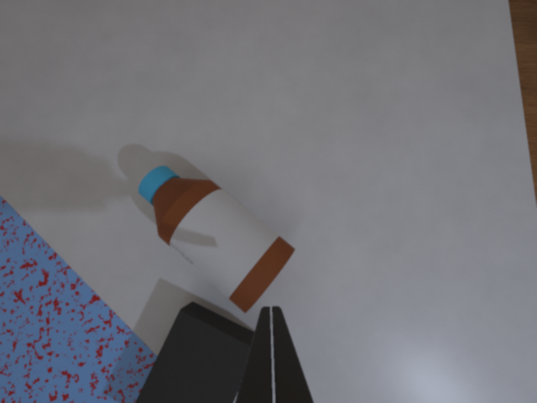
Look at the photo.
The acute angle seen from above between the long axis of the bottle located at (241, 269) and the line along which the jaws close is 41°.
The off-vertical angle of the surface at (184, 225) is 76°.
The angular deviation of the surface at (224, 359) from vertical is 90°.
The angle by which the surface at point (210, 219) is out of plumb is 76°.
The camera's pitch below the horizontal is 80°.
